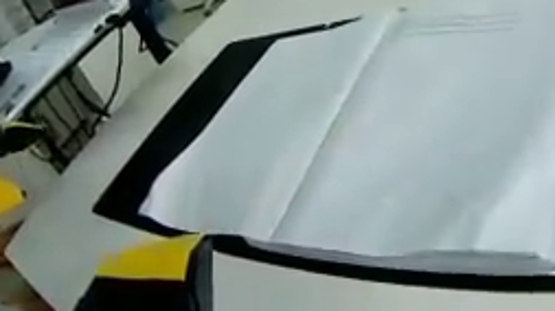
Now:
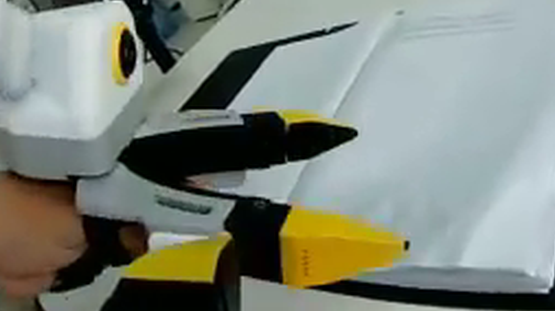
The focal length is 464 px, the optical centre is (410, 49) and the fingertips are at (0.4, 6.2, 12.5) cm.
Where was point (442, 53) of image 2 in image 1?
[448, 50]
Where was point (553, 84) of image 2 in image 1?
out of view
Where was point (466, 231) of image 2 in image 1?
[479, 217]
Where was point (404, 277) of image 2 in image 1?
[418, 261]
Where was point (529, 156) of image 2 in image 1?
[537, 150]
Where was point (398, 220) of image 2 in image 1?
[409, 208]
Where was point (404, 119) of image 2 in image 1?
[412, 112]
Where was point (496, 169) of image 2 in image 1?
[506, 161]
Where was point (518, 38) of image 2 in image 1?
[521, 38]
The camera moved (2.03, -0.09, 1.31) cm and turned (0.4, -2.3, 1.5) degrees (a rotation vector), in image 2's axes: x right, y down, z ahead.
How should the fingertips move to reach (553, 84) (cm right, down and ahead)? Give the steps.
In image 1: out of view, so can't triangulate
Depth ≈ 30.1 cm
Right of the camera ≈ 9.6 cm
Down from the camera ≈ 2.4 cm
Offset = (right, down, depth) − fingertips = (9.6, 2.4, 30.1) − (0.4, 6.2, 12.5) = (9.2, -3.8, 17.6) cm
Between the fingers? no
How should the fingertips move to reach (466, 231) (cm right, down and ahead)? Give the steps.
In image 1: (479, 217)
Lens distortion: large, but it mostly cancels out here
With the camera's turn undone = (479, 217) rotated by (-0.4, 2.3, -1.5) degrees = (503, 220)
Shift in x = 503 − 466 = 37 px
Pixels from centre = 503 − 410 = 93 px
Depth = (focal length × move right − pixels from centre × move ahead) / shift = (464 × 2.03 − 93 × 1.31) / 37 = (941.92 − 121.83) / 37 = 820.09 / 37 = 22.2 cm
Right of the camera ≈ 2.8 cm
Down from the camera ≈ 9.3 cm
Offset = (right, down, depth) − fingertips = (2.8, 9.3, 22.2) − (0.4, 6.2, 12.5) = (2.4, 3.1, 9.7) cm
Between the fingers? no
